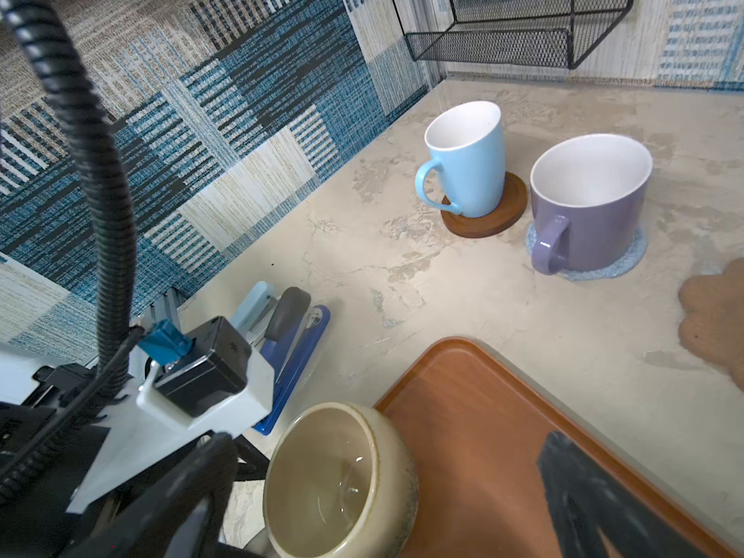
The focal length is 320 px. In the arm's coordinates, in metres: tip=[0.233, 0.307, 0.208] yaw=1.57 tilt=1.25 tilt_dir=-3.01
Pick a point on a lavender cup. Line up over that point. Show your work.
Lavender cup: pixel (590, 175)
Spot straight below the gripper: (484, 532)
Gap right in the image ≈ 0.163 m
Gap up in the image ≈ 0.241 m
Image right, in the arm's axes = (cos(yaw), sin(yaw)) = (cos(1.57), sin(1.57)) = (0.001, 1.000)
Image up, in the arm's axes = (-sin(yaw), cos(yaw)) = (-1.000, 0.001)
Move = gap right × image right + gap up × image up = 0.163 × (0.001, 1.000) + 0.241 × (-1.000, 0.001) = (-0.241, 0.163) m
New position = tip + move = (0.233, 0.307) + (-0.241, 0.163) = (-0.008, 0.470) m
Length of the move = √((-0.241)² + 0.163²) = 0.291 m
Lined up already (within 0.02 m)? 0.291 ≥ 0.02, so no
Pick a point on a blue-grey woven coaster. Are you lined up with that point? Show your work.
Blue-grey woven coaster: pixel (630, 258)
Spot straight below the gripper: (484, 532)
Gap right in the image ≈ 0.179 m
Gap up in the image ≈ 0.184 m
Image right, in the arm's axes = (cos(yaw), sin(yaw)) = (cos(1.57), sin(1.57)) = (0.001, 1.000)
Image up, in the arm's axes = (-sin(yaw), cos(yaw)) = (-1.000, 0.001)
Move = gap right × image right + gap up × image up = 0.179 × (0.001, 1.000) + 0.184 × (-1.000, 0.001) = (-0.184, 0.179) m
New position = tip + move = (0.233, 0.307) + (-0.184, 0.179) = (0.049, 0.486) m
Length of the move = √((-0.184)² + 0.179²) = 0.257 m
Lined up (within 0.02 m)? 0.257 ≥ 0.02, so no
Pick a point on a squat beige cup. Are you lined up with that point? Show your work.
Squat beige cup: pixel (342, 479)
Spot straight below the gripper: (484, 532)
Gap right in the image ≈ -0.116 m
Gap up in the image ≈ 0.040 m
Image right, in the arm's axes = (cos(yaw), sin(yaw)) = (cos(1.57), sin(1.57)) = (0.001, 1.000)
Image up, in the arm's axes = (-sin(yaw), cos(yaw)) = (-1.000, 0.001)
Move = gap right × image right + gap up × image up = -0.116 × (0.001, 1.000) + 0.040 × (-1.000, 0.001) = (-0.040, -0.116) m
New position = tip + move = (0.233, 0.307) + (-0.040, -0.116) = (0.193, 0.191) m
Length of the move = √((-0.040)² + (-0.116)²) = 0.123 m
Lined up (within 0.02 m)? 0.123 ≥ 0.02, so no
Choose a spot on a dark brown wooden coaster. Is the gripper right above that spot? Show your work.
Dark brown wooden coaster: pixel (478, 227)
Spot straight below the gripper: (484, 532)
Gap right in the image ≈ 0.055 m
Gap up in the image ≈ 0.276 m
Image right, in the arm's axes = (cos(yaw), sin(yaw)) = (cos(1.57), sin(1.57)) = (0.001, 1.000)
Image up, in the arm's axes = (-sin(yaw), cos(yaw)) = (-1.000, 0.001)
Move = gap right × image right + gap up × image up = 0.055 × (0.001, 1.000) + 0.276 × (-1.000, 0.001) = (-0.276, 0.055) m
New position = tip + move = (0.233, 0.307) + (-0.276, 0.055) = (-0.043, 0.362) m
Length of the move = √((-0.276)² + 0.055²) = 0.281 m
Lined up (within 0.02 m)? 0.281 ≥ 0.02, so no
